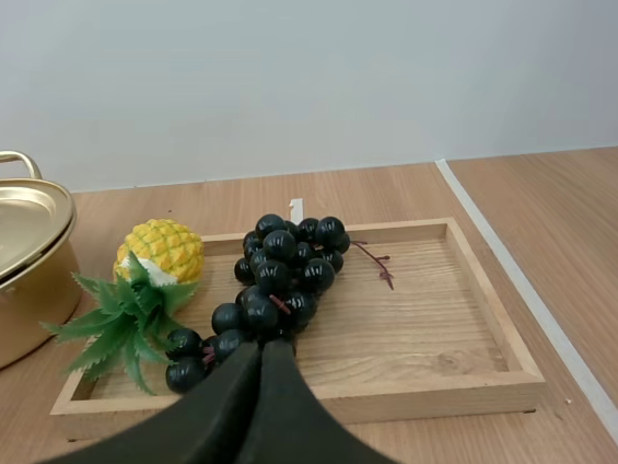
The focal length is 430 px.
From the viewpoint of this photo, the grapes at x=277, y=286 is 25 cm away.
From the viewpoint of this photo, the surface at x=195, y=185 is 48 cm away.
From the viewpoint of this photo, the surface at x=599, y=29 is 41 cm away.
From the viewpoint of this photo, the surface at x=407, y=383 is 22 cm away.
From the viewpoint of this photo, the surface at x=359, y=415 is 22 cm away.
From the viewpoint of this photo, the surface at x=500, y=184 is 43 cm away.
